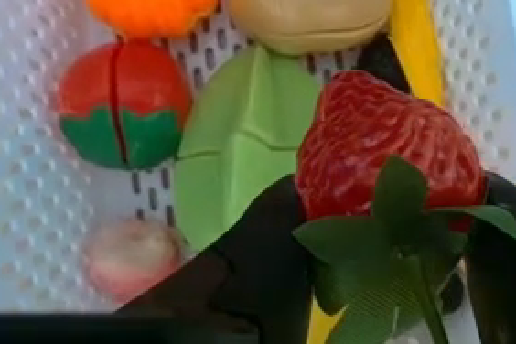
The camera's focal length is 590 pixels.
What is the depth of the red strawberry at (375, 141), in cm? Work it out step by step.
True span ≈ 2.5 cm
Edges: (301, 148), (463, 133)
Span in the image = √((463 − 301)² + (148 − 133)²) = 163 px
Distance = focal length × true span ÷ span in the image = 590 × 2.5 ÷ 163 = 9.0 cm
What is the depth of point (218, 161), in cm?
18.1
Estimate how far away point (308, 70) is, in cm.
21.0
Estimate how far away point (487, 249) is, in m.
0.086
